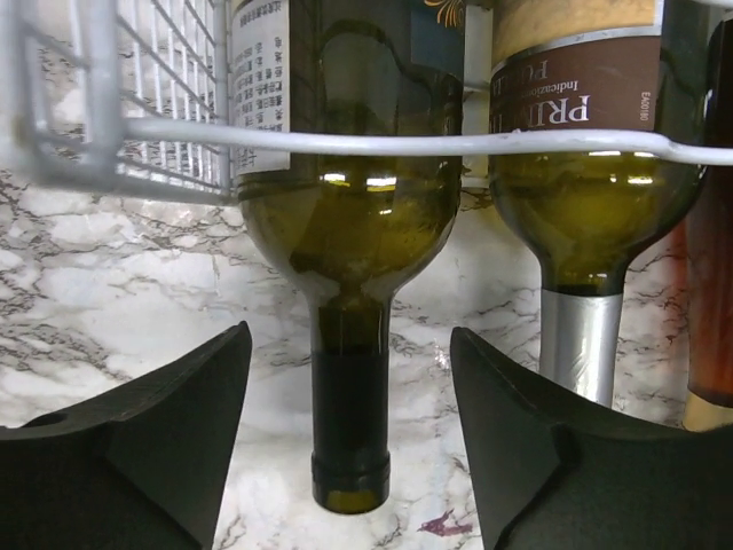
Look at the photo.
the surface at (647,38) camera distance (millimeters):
127
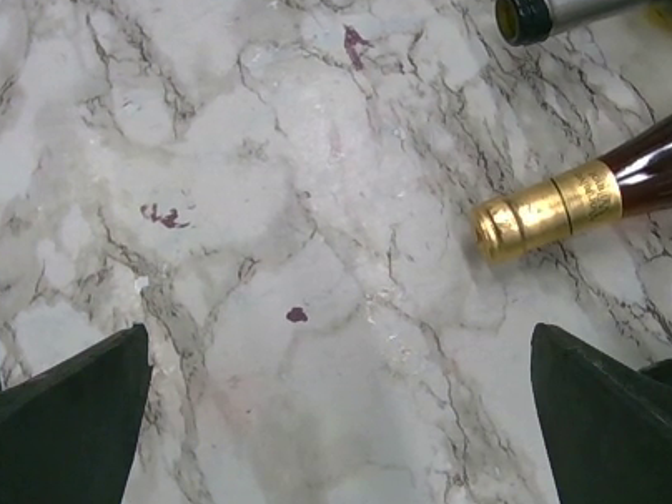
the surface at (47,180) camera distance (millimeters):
332
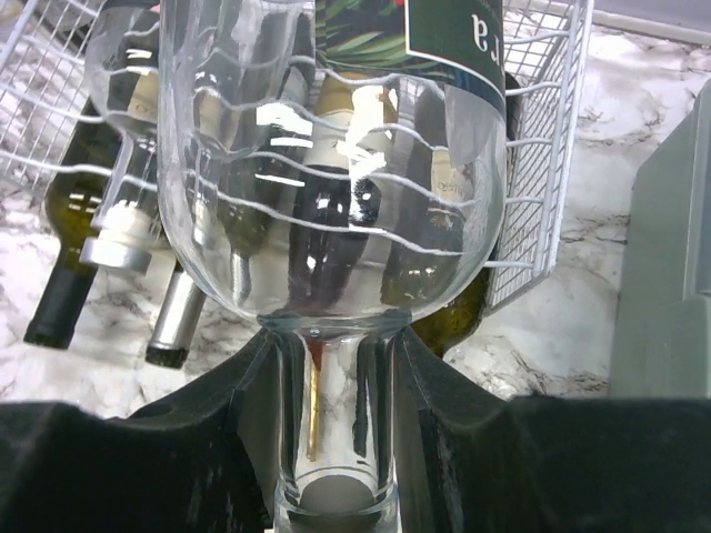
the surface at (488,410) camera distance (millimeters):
70
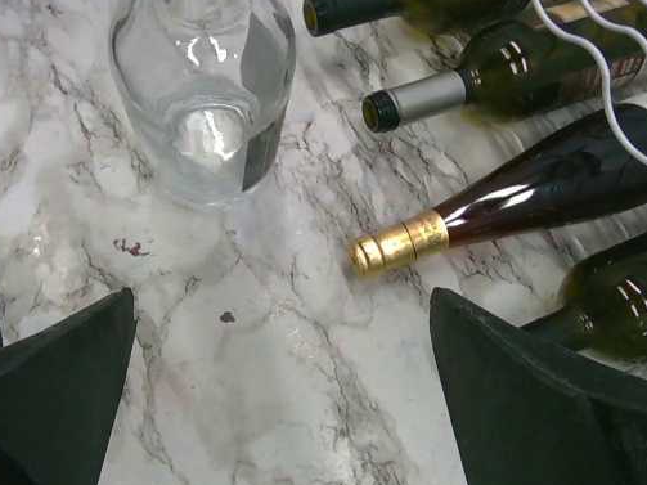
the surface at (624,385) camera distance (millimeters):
79
